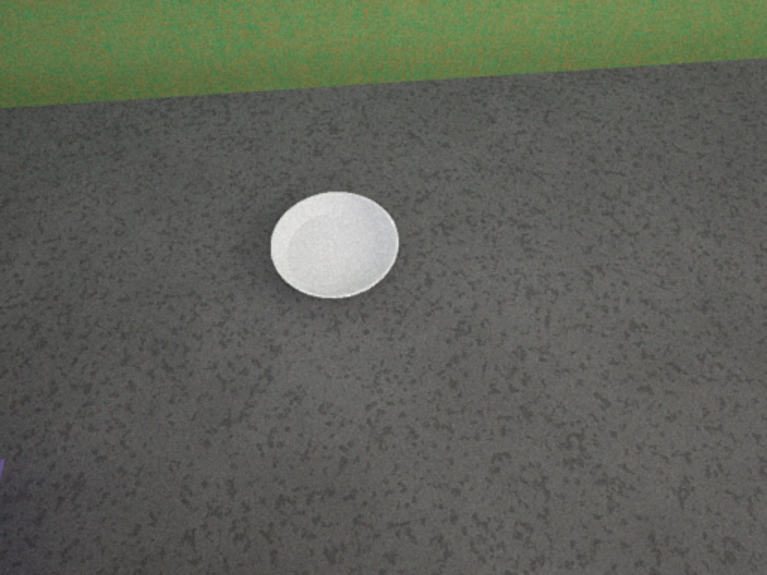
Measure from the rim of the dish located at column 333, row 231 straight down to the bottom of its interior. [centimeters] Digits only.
1.1
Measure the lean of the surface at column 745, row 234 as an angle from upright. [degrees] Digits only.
90
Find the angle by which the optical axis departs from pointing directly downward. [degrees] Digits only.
29
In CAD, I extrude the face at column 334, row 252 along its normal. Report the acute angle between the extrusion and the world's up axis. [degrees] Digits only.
0
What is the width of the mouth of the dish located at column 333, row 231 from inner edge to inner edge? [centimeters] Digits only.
7.3
